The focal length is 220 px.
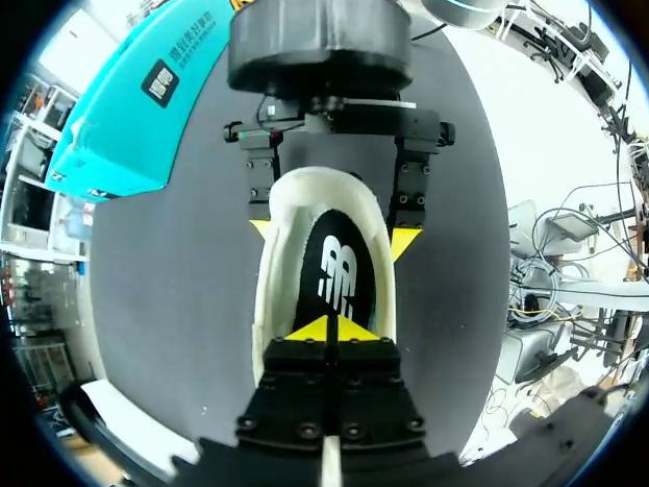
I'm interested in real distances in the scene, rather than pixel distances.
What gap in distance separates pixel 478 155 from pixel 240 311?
302mm

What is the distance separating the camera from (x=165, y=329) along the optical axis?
210 mm

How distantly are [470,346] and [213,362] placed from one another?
275 millimetres

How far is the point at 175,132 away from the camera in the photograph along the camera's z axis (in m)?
0.22

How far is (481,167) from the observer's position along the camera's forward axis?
183 mm

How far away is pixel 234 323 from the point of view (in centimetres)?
19.8

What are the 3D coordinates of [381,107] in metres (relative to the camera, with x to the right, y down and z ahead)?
(0.030, -0.072, 0.098)

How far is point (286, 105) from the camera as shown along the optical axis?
11.5cm

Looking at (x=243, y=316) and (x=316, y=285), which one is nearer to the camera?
(x=316, y=285)

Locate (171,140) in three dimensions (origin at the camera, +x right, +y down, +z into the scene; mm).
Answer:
(-205, -136, 215)

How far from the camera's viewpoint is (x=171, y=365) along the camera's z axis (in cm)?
20.5

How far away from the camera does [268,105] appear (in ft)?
0.38

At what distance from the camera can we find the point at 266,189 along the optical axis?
0.14 m

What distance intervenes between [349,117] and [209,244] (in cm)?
18.4

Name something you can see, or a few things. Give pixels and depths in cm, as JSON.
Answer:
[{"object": "black insole", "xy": [344, 268], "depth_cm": 14.9}]

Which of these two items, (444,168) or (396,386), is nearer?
(396,386)

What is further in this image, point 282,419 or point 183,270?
point 183,270

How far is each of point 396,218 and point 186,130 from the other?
0.30 metres
